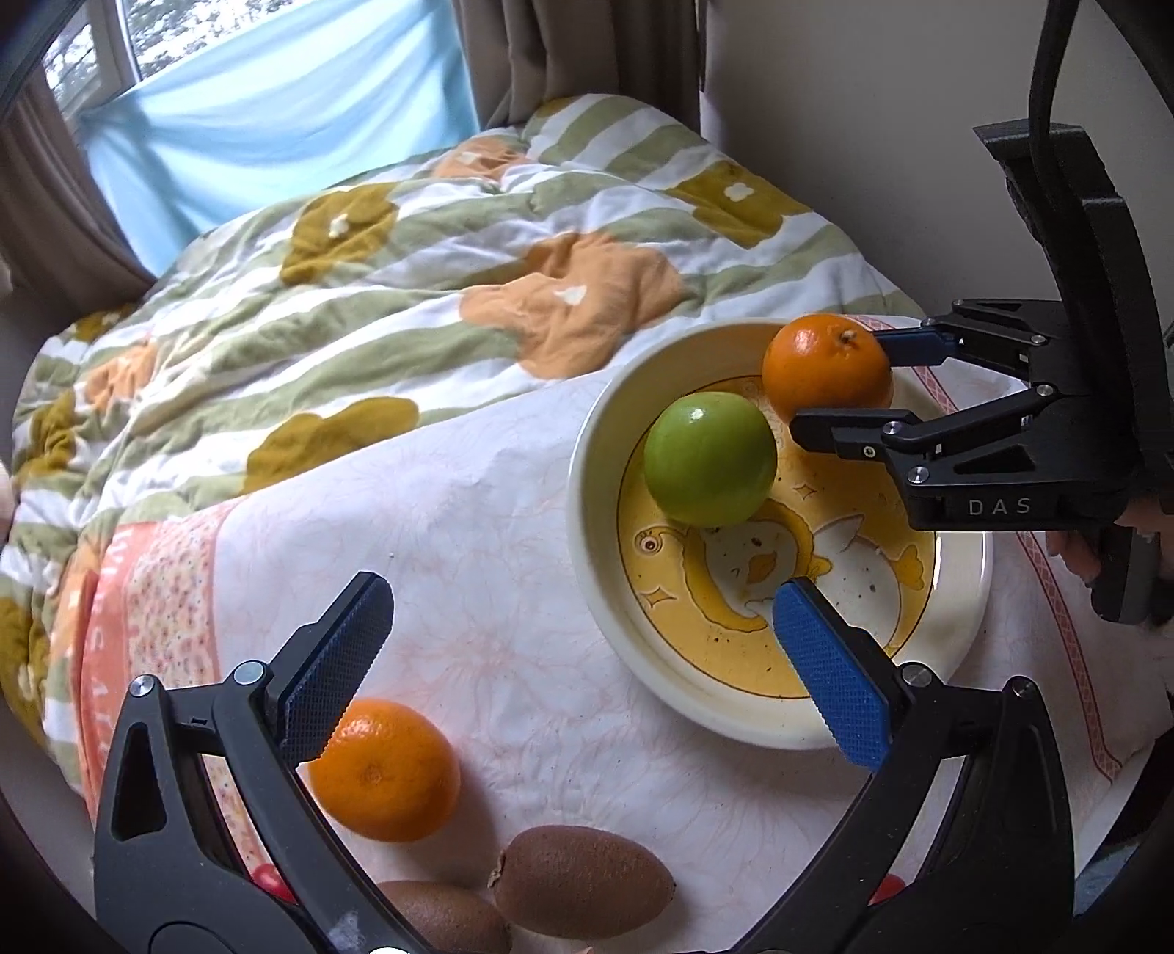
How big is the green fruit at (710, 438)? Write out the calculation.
Actual span ≈ 5.2 cm
Endpoints: (710, 392), (710, 526)
Apparent span = 526 - 392 = 134 px
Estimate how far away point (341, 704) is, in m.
0.074
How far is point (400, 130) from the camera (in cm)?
93.7
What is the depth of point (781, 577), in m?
0.172
